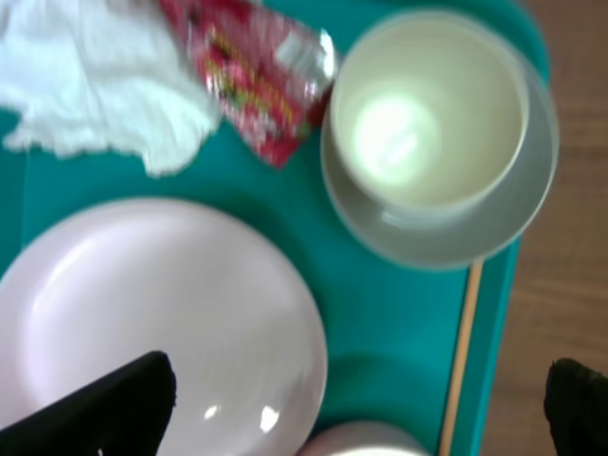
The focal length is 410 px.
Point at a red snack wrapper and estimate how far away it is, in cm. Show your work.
Location: (264, 58)
Edge pixels: (209, 91), (307, 26)
Size in pixels = sqrt((307 - 209)**2 + (91 - 26)**2) = 118 px
True size ~ 6.3 cm
Distance from the camera = focal length * true size / size in pixels = 410 * 6.3 / 118 = 21.9 cm
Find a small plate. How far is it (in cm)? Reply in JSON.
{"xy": [151, 276], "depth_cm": 23.7}
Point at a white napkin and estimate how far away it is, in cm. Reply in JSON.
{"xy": [75, 61], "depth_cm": 21.4}
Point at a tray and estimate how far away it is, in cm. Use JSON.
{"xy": [390, 305], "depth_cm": 26.0}
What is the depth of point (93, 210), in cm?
21.4
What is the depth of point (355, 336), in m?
0.260
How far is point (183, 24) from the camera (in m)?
0.199
